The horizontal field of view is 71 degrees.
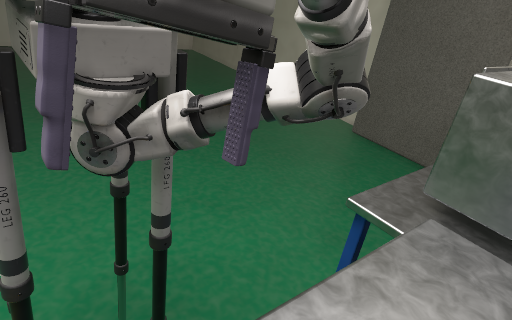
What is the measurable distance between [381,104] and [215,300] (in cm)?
282.5

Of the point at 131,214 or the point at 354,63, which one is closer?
the point at 354,63

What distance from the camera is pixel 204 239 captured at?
2066mm

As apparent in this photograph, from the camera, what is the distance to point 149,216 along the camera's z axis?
85.56 inches

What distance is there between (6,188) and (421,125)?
350.3cm

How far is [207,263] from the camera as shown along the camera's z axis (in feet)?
6.24

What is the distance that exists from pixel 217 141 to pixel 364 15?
2.97 meters

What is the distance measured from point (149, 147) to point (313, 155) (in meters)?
2.89

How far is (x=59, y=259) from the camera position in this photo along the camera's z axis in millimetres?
1766

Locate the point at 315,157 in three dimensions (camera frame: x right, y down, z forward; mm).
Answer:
(553, -23, 3323)

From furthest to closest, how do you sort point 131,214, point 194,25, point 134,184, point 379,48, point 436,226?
1. point 379,48
2. point 134,184
3. point 131,214
4. point 436,226
5. point 194,25

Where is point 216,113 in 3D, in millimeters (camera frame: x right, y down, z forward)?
(-58, -68, 521)

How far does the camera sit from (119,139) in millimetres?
536

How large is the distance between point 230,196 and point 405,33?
7.723ft

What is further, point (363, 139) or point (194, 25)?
point (363, 139)

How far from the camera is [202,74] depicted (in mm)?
5327

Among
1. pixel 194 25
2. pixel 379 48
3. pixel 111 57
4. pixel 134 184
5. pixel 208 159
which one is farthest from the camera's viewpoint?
pixel 379 48

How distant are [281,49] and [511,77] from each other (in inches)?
161.38

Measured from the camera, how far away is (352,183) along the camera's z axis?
9.767 feet

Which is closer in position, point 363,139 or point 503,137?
point 503,137

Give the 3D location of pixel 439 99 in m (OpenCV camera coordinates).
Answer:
(1.683, -0.555, 3.280)

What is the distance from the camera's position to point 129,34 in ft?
1.76

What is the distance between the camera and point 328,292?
2.308ft
